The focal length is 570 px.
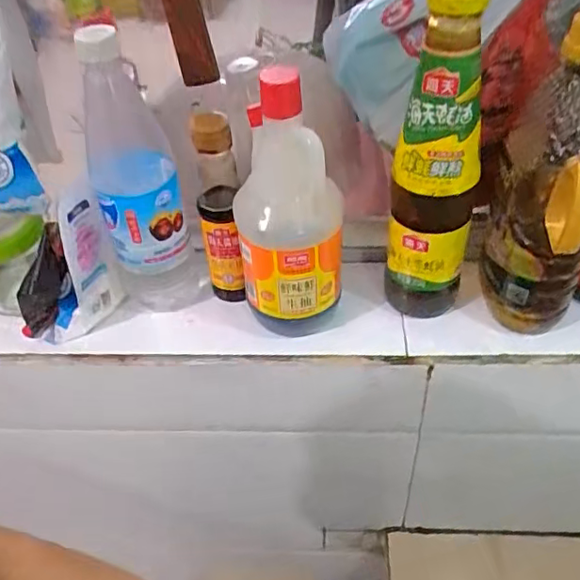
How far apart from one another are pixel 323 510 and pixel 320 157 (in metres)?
0.480

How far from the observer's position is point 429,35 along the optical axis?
37.5cm

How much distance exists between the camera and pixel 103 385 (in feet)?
1.785

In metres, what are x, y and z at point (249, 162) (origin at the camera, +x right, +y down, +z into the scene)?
(-0.031, -0.100, 0.448)

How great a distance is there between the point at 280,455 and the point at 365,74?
0.400 metres

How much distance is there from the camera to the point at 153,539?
76.3cm

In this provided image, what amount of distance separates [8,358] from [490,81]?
0.488 m

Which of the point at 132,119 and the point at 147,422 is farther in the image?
the point at 147,422

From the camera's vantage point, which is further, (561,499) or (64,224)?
(561,499)

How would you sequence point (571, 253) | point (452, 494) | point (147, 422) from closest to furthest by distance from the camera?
point (571, 253), point (147, 422), point (452, 494)

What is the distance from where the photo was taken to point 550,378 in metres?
0.528

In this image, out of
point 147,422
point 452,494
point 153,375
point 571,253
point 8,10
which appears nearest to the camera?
point 8,10

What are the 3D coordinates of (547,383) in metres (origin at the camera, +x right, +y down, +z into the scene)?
(0.240, 0.087, 0.531)

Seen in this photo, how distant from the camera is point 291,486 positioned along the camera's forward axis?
2.175 feet

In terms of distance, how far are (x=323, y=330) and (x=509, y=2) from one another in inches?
12.23

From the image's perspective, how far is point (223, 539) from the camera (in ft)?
2.500

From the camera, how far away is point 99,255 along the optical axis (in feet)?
1.664

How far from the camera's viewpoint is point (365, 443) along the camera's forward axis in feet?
1.925

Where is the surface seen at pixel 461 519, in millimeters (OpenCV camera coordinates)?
(210, 281, 698)

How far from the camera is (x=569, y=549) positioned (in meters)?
0.702

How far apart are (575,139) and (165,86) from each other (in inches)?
14.58

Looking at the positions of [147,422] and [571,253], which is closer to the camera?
[571,253]

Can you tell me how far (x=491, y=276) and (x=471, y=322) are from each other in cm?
4.6
